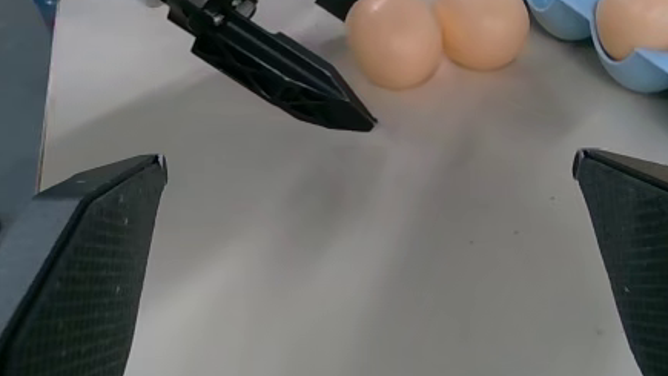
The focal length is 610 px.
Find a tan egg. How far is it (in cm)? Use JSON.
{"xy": [479, 9], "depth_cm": 26.8}
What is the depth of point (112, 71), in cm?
30.0
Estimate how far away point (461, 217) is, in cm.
21.7
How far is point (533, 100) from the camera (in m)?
0.266
